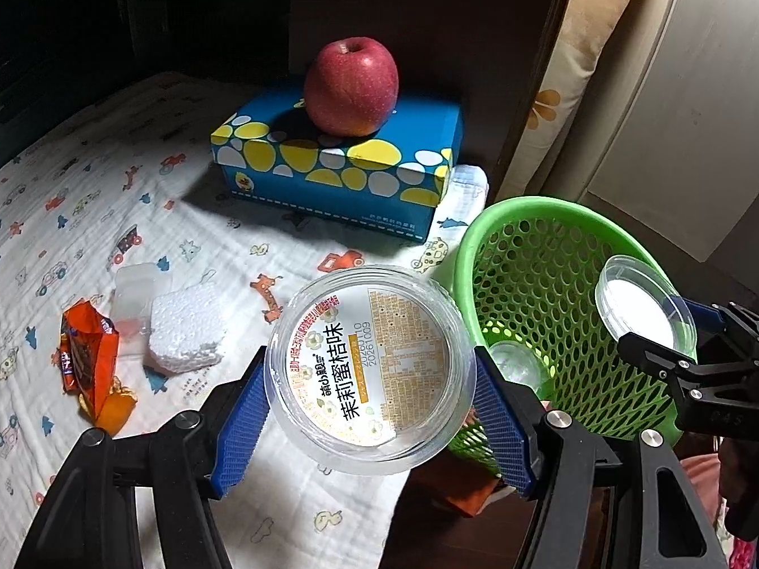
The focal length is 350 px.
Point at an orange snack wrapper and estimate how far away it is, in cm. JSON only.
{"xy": [88, 364], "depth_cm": 18.2}
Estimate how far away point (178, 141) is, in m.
0.42
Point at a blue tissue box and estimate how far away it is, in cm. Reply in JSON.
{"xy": [337, 168], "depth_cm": 28.0}
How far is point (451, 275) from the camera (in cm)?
29.8
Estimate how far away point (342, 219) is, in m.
0.34
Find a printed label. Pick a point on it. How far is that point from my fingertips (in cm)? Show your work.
Where the fingertips would meet: at (369, 354), depth ~ 13.1 cm
Printed label: at (371, 368), depth ~ 11.3 cm
Forward = object depth - fingertip depth = 11.3 - 13.1 = -1.8 cm
Right of the fingertips ~ 0.1 cm
Down from the fingertips ~ 0.0 cm
Distance = sqrt(forward**2 + right**2 + down**2) = sqrt((-1.8)**2 + 0.1**2 + 0.0**2) = 1.8 cm
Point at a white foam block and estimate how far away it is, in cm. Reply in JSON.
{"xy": [187, 328], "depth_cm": 23.0}
